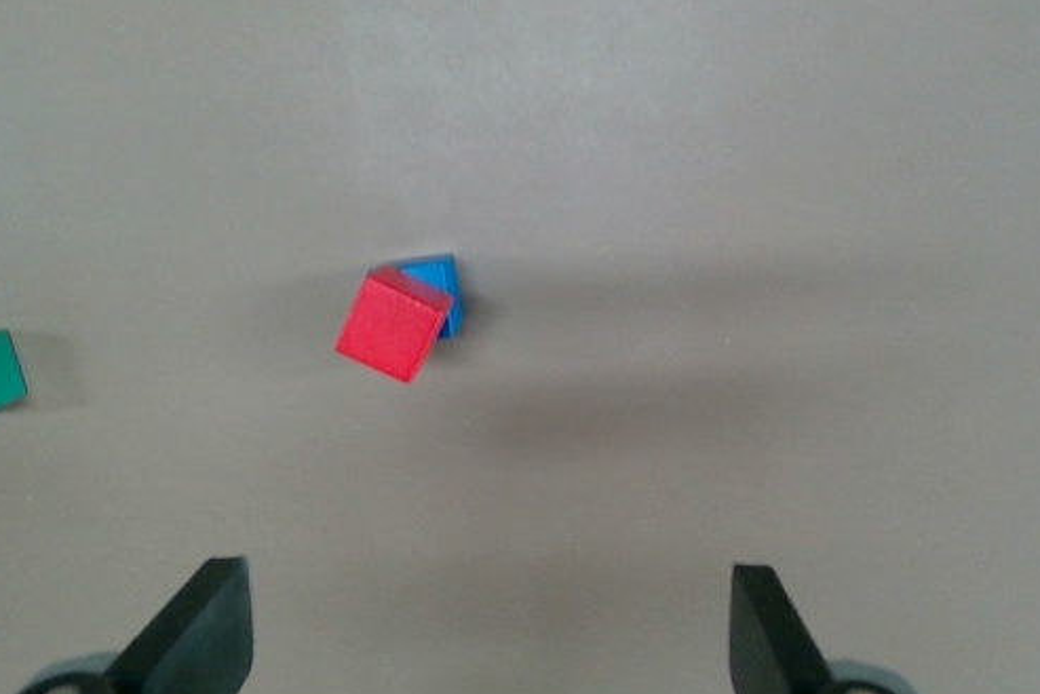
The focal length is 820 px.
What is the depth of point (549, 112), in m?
0.54
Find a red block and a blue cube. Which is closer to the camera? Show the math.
Red block: at (399, 313), depth: about 46.4 cm
Blue cube: at (435, 271), depth: about 51.5 cm
Comparison: 46.4 < 51.5
Closer: red block
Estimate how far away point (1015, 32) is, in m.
0.53
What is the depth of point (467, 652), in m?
0.60
